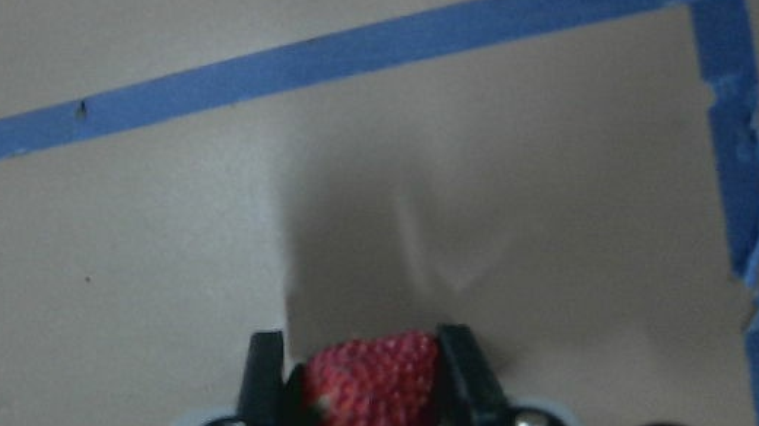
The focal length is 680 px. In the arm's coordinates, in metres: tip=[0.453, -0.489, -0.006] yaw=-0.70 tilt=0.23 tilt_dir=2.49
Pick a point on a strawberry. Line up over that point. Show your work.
Strawberry: at (359, 412)
Going straight down, the gripper lands at: (359, 370)
Gap right in the image: about 0.005 m
Gap up in the image: about 0.005 m, ignoring height (the point only appears below the landing spot because of the viewpoint)
Image right, in the arm's axes = (cos(yaw), sin(yaw)) = (cos(-0.70), sin(-0.70)) = (0.765, -0.644)
Image up, in the arm's axes = (-sin(yaw), cos(yaw)) = (0.644, 0.765)
Move = gap right * image right + gap up * image up = 0.005 * (0.765, -0.644) + 0.005 * (0.644, 0.765) = (0.007, 0.001) m
New position = tip + move = (0.453, -0.489) + (0.007, 0.001) = (0.460, -0.488) m
Length of the move = sqrt(0.007^2 + 0.001^2) = 0.007 m
Lined up before the move (within 0.02 m)? 0.007 < 0.02, so yes
